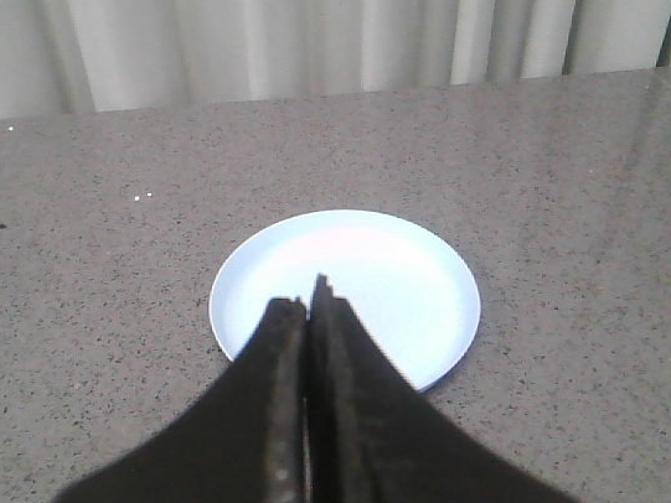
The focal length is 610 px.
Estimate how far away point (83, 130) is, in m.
0.68
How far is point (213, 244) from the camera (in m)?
0.51
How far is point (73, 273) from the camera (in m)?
0.49
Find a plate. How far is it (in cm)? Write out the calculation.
Location: (411, 289)
Edges: (219, 271), (478, 314)
Apparent span = √((478 − 219)² + (314 − 271)²) = 263 px
Actual span ≈ 18.6 cm
Depth = focal length × actual span ÷ apparent span = 610 × 18.6 ÷ 263 = 43.1 cm
